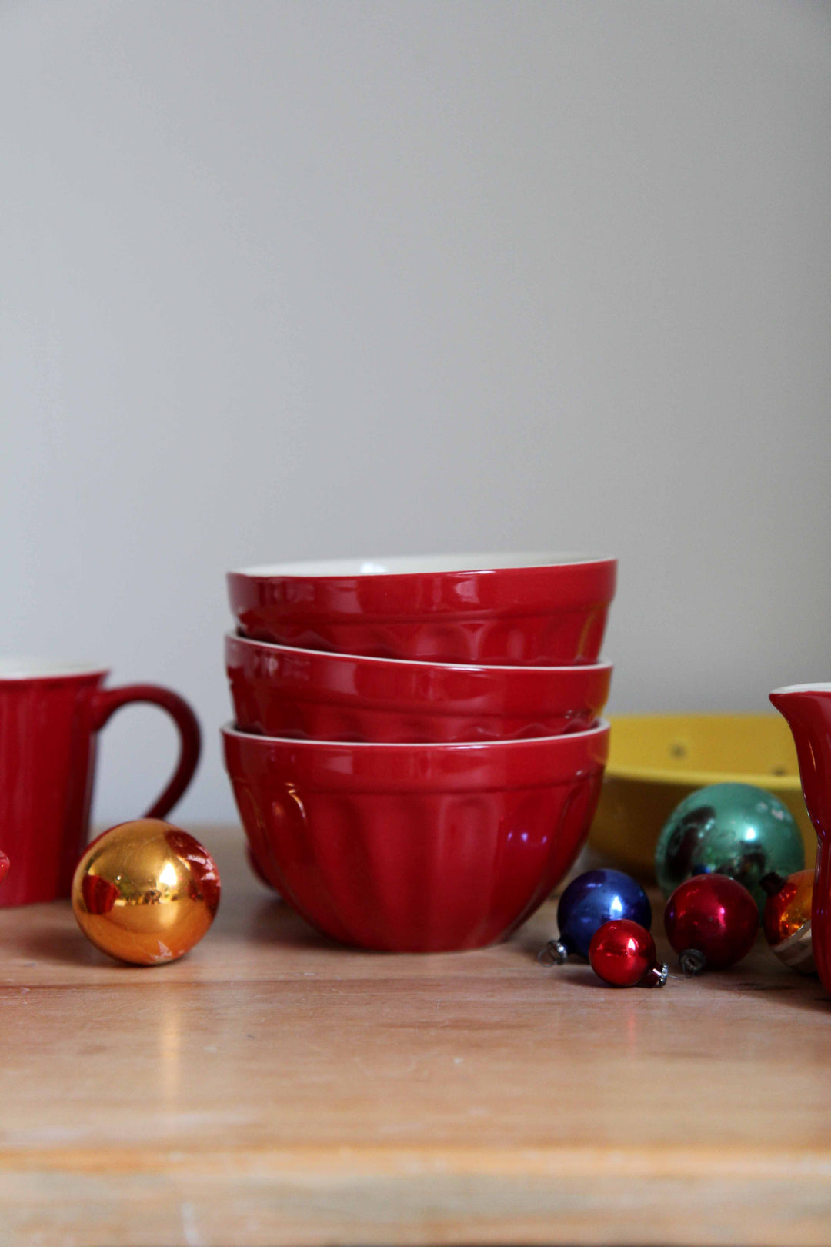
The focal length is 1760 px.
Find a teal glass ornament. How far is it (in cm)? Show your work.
Pixel: (729, 838)
Opposite edges: (655, 846), (799, 833)
Size in pixels = sqrt((799 - 655)^2 + (846 - 833)^2) = 145 px
Actual size: about 5.8 cm
Depth = focal length * actual size / size in pixels = 1760 * 5.8 / 145 = 70.4 cm
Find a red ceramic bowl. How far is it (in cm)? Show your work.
Pixel: (418, 832)
Opposite edges: (245, 832), (585, 828)
Size in pixels = sqrt((585 - 245)^2 + (832 - 828)^2) = 340 px
Actual size: about 12.8 cm
Depth = focal length * actual size / size in pixels = 1760 * 12.8 / 340 = 66.3 cm
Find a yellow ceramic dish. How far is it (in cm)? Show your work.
Pixel: (684, 770)
Opposite edges: (599, 804), (791, 742)
Size in pixels = sqrt((791 - 599)^2 + (804 - 742)^2) = 202 px
Actual size: about 10.3 cm
Depth = focal length * actual size / size in pixels = 1760 * 10.3 / 202 = 89.7 cm
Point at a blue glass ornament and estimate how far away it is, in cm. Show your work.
Pixel: (595, 911)
Opposite edges: (539, 954), (635, 880)
Size in pixels = sqrt((635 - 539)^2 + (954 - 880)^2) = 121 px
Actual size: about 4.6 cm
Depth = focal length * actual size / size in pixels = 1760 * 4.6 / 121 = 66.9 cm
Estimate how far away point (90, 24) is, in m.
0.969
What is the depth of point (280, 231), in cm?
96.7
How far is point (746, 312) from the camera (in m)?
0.954
